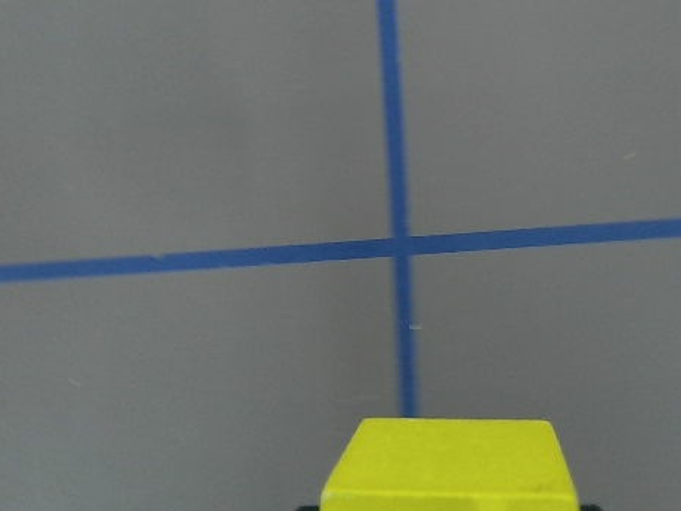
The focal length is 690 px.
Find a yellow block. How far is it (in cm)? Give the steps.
Location: (404, 468)
Endpoints: (334, 468), (567, 468)
Size in the image = 567 - 334 = 233 px
True size ≈ 4.8 cm
Depth = focal length × true size / size in the image = 690 × 4.8 / 233 = 14.2 cm
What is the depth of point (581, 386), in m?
0.364
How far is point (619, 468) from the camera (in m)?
0.365
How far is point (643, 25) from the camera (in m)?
0.353
